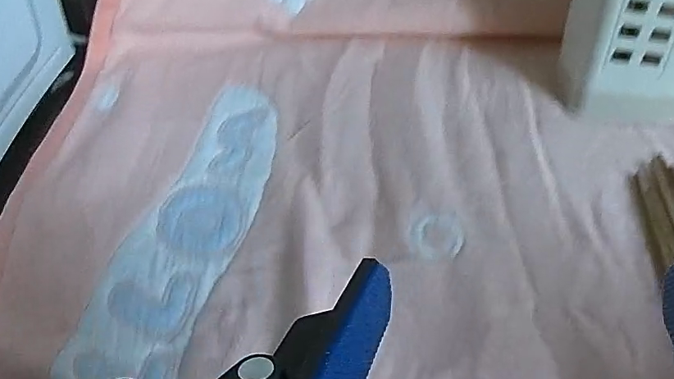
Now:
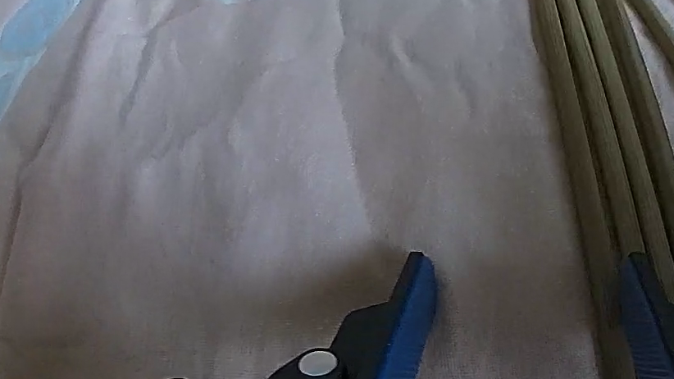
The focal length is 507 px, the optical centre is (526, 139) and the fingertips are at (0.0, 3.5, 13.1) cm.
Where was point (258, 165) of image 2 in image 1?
out of view
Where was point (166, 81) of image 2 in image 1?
[400, 325]
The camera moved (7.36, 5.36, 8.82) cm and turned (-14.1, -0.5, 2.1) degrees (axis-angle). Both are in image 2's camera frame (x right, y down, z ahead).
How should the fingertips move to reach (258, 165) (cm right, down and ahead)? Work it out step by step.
In image 1: out of view, so can't triangulate
Estimated depth ≈ 13.5 cm
Right of the camera ≈ -8.0 cm
Down from the camera ≈ 0.8 cm
Offset = (right, down, depth) − fingertips = (-8.0, 0.8, 13.5) − (0.0, 3.5, 13.1) = (-8.0, -2.7, 0.4) cm
Between the fingers? no
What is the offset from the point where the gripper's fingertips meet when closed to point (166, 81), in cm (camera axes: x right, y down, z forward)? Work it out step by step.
In image 1: (400, 325)
Lens distortion: too large to triangulate
Estimated depth ≈ 14.6 cm
Right of the camera ≈ -12.8 cm
Down from the camera ≈ -2.0 cm
Offset = (right, down, depth) − fingertips = (-12.8, -2.0, 14.6) − (0.0, 3.5, 13.1) = (-12.8, -5.5, 1.5) cm
Between the fingers? no
